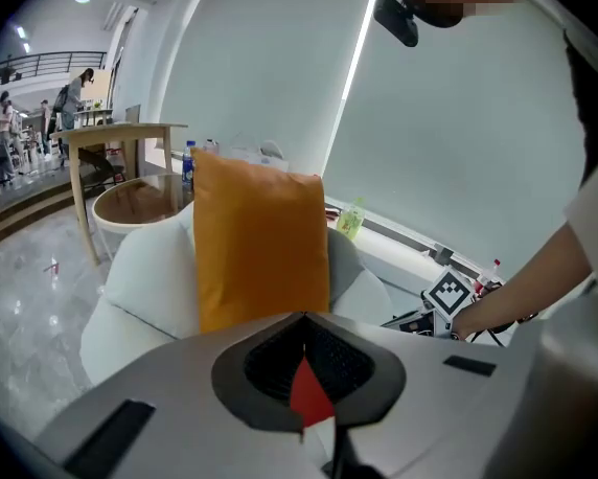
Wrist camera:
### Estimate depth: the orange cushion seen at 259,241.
13.1 inches.

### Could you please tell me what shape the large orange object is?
It is roughly rectangular.

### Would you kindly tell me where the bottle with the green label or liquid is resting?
It is on the white ledge by the window blinds, behind the armchair.

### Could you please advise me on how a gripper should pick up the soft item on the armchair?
Please pinch it gently by an upper corner or edge and lift it slowly, as it is soft and may bend.

